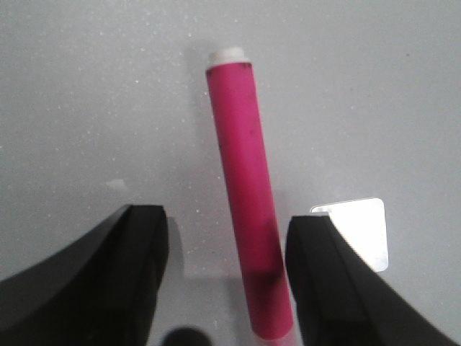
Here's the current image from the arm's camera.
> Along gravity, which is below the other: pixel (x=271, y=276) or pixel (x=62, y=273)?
pixel (x=271, y=276)
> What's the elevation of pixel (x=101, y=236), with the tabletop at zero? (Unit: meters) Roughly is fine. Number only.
0.04
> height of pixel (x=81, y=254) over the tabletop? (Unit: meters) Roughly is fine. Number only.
0.04
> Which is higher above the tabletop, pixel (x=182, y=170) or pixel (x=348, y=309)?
pixel (x=348, y=309)
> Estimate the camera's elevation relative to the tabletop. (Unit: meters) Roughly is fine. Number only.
0.13
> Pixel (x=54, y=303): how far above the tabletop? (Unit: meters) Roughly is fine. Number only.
0.06
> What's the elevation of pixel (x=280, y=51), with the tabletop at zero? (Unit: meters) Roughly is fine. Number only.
0.00
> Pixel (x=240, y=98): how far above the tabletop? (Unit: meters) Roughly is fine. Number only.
0.02
